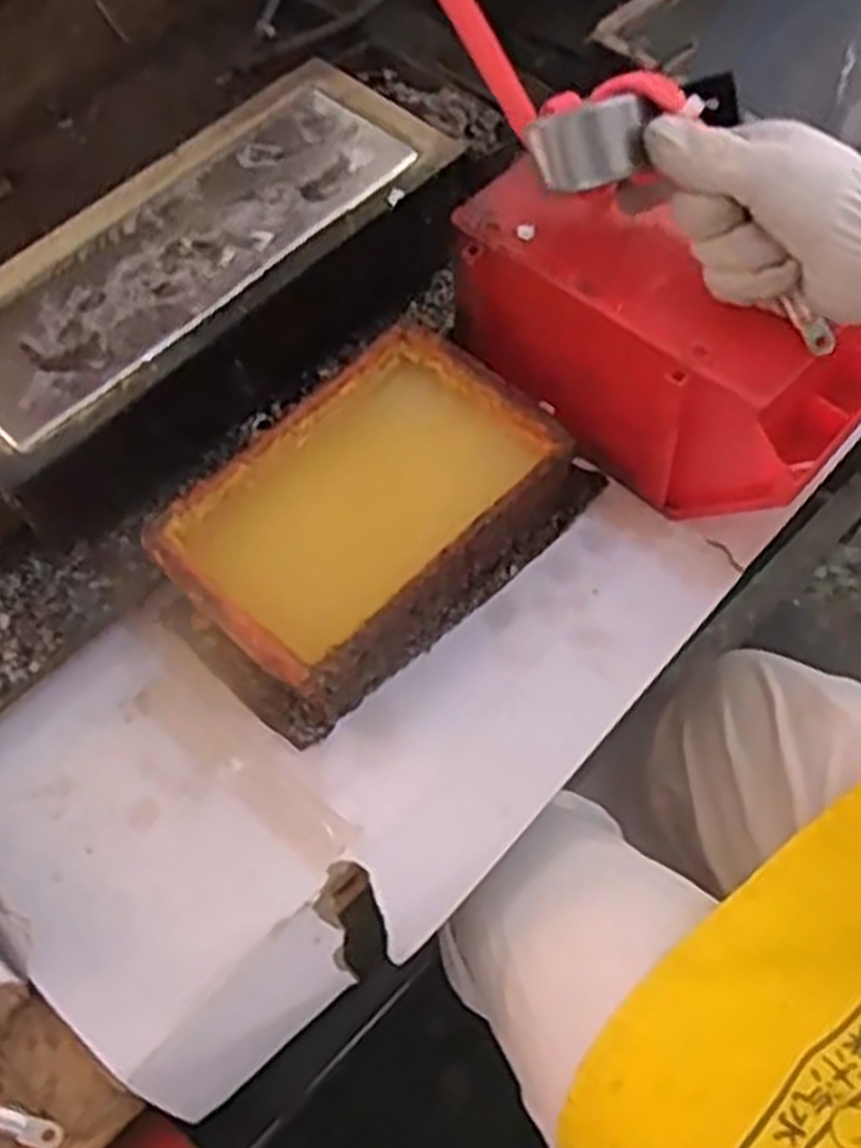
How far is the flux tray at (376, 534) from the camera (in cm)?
55.2
